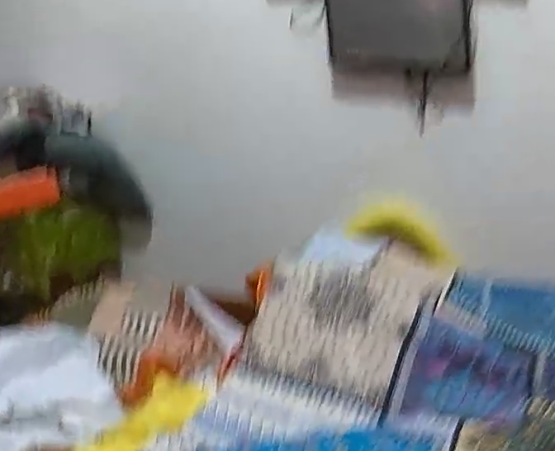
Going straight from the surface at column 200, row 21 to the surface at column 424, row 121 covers 76 cm.
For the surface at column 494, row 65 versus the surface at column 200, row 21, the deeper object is the surface at column 200, row 21.
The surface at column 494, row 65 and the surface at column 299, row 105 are 60 cm apart.
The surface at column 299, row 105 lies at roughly 156 cm from the camera.
